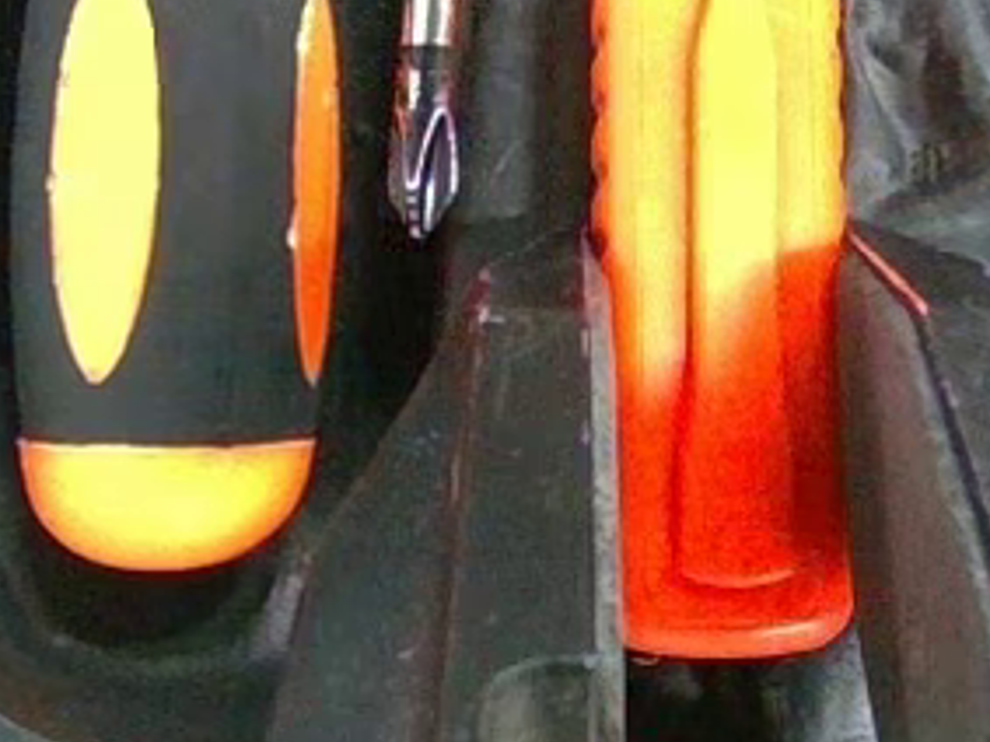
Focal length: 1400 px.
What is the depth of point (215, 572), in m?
0.10
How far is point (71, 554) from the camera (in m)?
0.10
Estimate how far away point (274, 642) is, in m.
0.10
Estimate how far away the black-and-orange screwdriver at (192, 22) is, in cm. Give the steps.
Real size ≈ 2.1 cm
Edges: (26, 22), (334, 22)
Apparent size = 334 − 26 = 308 px
Depth = focal length × real size ÷ apparent size = 1400 × 2.1 ÷ 308 = 9.5 cm
